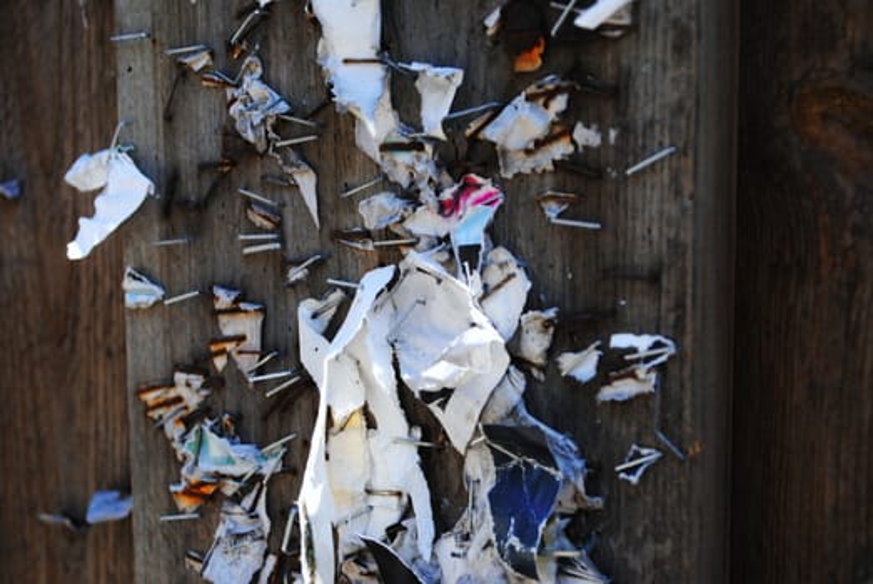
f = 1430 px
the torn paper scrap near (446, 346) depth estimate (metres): 0.329
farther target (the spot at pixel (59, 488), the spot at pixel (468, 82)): spot at pixel (59, 488)
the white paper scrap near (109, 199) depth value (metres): 0.372
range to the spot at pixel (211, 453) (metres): 0.363
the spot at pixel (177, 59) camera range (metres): 0.362
